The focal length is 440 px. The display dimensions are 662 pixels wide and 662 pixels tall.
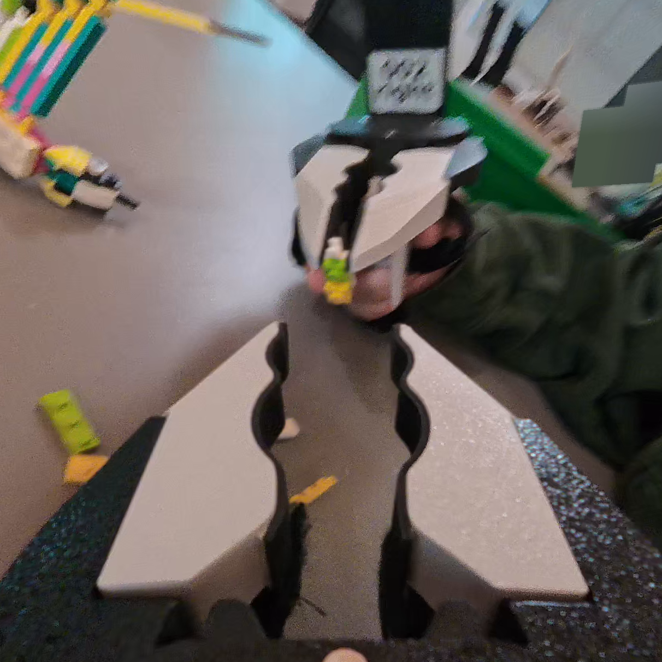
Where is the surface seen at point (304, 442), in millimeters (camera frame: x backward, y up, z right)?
(-198, -53, -12)

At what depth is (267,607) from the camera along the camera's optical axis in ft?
0.460

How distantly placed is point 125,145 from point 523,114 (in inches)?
113.95

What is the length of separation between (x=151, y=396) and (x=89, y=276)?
65mm

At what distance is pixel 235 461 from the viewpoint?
0.267 ft

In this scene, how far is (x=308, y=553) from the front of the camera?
162 mm

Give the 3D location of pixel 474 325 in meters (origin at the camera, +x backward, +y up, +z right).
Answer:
(-0.322, 0.001, 0.106)

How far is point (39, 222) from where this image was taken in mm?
205

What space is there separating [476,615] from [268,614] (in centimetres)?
10.4

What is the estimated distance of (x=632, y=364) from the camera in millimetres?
326

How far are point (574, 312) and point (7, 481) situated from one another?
348mm

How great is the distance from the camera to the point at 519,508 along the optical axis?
0.071 metres

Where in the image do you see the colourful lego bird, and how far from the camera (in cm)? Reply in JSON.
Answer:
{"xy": [42, 75], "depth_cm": 19.7}

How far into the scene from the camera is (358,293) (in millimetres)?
257

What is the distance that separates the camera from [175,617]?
58mm

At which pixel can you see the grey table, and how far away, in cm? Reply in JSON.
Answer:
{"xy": [155, 302], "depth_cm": 20.8}

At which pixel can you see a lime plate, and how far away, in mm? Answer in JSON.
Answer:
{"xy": [68, 421], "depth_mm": 145}
